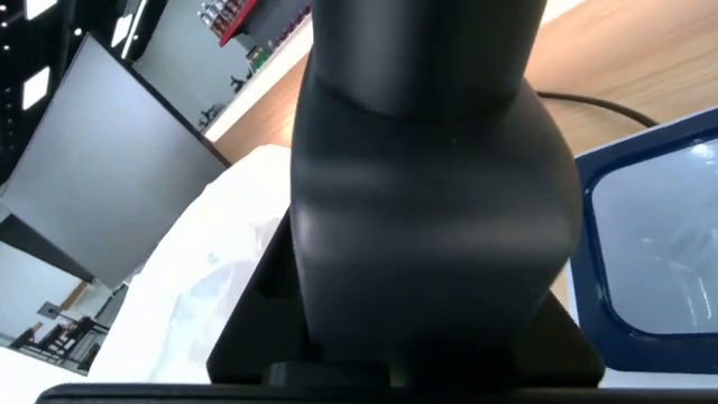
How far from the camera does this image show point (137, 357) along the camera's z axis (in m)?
0.28

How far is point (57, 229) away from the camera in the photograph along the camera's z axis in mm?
707

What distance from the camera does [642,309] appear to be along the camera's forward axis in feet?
0.44

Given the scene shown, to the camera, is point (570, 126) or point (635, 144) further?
point (570, 126)

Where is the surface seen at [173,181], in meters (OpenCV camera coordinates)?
(-0.301, -0.033, 0.595)

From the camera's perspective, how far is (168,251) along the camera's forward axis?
0.30 m

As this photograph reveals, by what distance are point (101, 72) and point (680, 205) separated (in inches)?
25.17

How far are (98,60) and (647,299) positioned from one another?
0.64 meters

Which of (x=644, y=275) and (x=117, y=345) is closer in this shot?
(x=644, y=275)

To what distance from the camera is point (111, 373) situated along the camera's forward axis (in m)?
0.27

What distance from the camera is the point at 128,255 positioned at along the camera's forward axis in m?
0.71

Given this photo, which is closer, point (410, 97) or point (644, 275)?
point (410, 97)

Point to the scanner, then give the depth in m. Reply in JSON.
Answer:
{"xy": [662, 247], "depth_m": 0.140}

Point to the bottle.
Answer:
[258,54]

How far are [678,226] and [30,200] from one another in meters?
0.91

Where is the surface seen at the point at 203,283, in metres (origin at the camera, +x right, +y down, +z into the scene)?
(-0.136, 0.071, 0.322)

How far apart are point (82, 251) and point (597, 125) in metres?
0.87

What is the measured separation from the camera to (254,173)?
316 mm

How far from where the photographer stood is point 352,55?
5.0 centimetres
